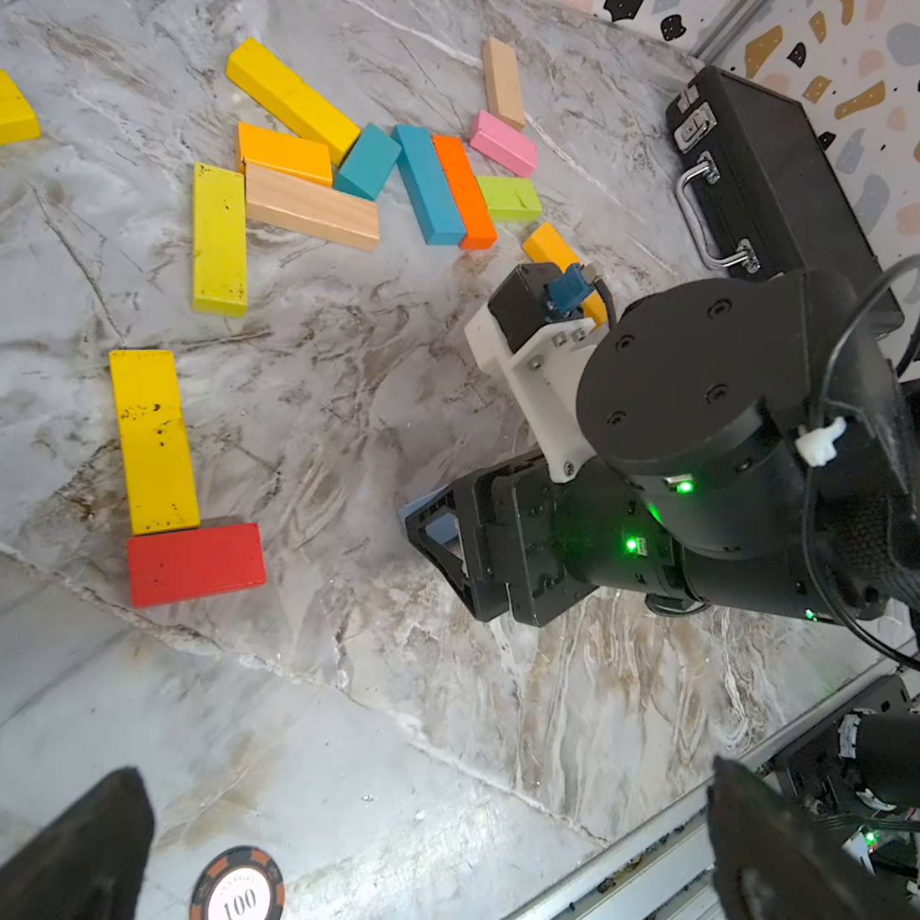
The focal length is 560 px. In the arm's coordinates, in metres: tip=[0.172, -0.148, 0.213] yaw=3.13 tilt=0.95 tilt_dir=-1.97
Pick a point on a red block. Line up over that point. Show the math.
Red block: pixel (195, 564)
Spot straight below the gripper: (225, 746)
Offset right in the image ≈ -0.026 m
Offset up in the image ≈ 0.075 m
Image right, in the arm's axes = (cos(yaw), sin(yaw)) = (cos(3.13), sin(3.13)) = (-1.000, 0.012)
Image up, in the arm's axes = (-sin(yaw), cos(yaw)) = (-0.012, -1.000)
Move = offset right × image right + offset up × image up = -0.026 × (-1.000, 0.012) + 0.075 × (-0.012, -1.000) = (0.025, -0.075) m
Target = tip + move = (0.172, -0.148) + (0.025, -0.075) = (0.197, -0.223) m
Distance to move = √(0.025² + (-0.075)²) = 0.079 m
Lined up before the move (within 0.02 m)? 0.079 ≥ 0.02, so no
